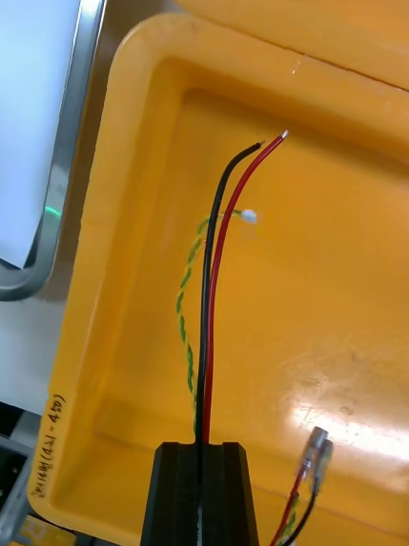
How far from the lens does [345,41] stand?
135 millimetres

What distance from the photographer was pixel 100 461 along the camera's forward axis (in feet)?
0.945

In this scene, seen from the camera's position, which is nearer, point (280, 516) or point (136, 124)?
point (136, 124)

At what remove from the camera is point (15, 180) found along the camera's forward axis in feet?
0.757

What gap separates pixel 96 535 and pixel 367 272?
24.9 centimetres

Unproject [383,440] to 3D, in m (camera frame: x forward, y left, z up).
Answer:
(0.277, -0.132, -0.124)

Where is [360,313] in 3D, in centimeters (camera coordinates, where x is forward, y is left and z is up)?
(24.3, -10.1, -2.6)

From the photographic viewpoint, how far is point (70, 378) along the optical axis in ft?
0.676

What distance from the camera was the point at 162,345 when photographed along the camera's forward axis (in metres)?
0.267

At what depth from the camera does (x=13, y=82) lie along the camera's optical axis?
210 millimetres

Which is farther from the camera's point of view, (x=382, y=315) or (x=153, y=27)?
(x=382, y=315)

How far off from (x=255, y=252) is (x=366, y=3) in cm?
14.0

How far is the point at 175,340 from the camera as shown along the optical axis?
26.5cm

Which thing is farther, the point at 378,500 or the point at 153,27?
the point at 378,500

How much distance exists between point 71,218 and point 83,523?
204 mm

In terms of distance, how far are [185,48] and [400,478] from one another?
326mm

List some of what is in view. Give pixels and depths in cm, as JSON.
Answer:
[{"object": "yellow bin", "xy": [364, 432], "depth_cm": 27.6}]

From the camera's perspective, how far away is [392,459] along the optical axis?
0.282m
